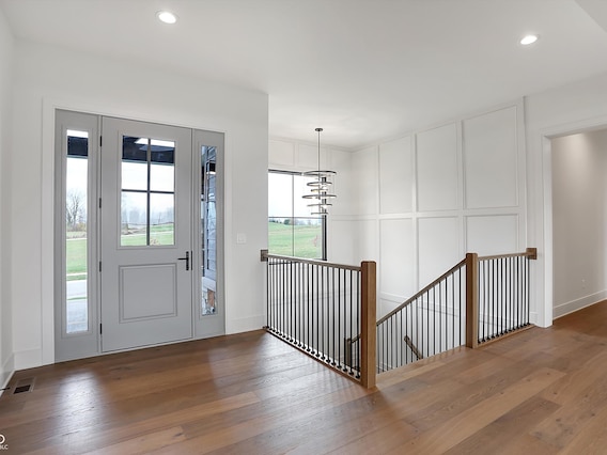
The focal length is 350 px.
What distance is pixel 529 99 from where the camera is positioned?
168 inches

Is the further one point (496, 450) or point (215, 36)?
point (215, 36)

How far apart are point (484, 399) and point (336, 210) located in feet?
15.8

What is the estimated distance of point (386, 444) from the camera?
1.95 metres

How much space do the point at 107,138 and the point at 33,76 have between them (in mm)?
749

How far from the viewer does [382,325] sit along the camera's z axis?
257 inches

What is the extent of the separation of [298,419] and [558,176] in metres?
4.73

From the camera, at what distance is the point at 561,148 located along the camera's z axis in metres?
4.75

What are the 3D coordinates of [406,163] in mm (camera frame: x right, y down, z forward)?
(1805, -1111, 5978)

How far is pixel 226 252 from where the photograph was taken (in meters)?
4.07

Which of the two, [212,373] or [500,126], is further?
[500,126]

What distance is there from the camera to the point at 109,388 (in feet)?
9.10

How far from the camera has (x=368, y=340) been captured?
267 centimetres

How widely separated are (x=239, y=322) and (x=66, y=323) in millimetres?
1692

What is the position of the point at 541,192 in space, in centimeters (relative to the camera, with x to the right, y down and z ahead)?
(291, -43, 413)

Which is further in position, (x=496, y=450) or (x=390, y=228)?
(x=390, y=228)

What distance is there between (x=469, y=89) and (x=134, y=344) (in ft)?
15.6

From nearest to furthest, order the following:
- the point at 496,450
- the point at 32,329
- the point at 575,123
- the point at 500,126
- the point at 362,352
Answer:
1. the point at 496,450
2. the point at 362,352
3. the point at 32,329
4. the point at 575,123
5. the point at 500,126

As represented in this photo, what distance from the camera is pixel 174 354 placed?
3.51 meters

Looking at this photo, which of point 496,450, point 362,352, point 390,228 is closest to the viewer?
point 496,450

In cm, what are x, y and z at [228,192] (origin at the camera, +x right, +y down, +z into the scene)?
(-88, -41, 409)

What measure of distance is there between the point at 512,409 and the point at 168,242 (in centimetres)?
342

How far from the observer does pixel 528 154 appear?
4.27 metres
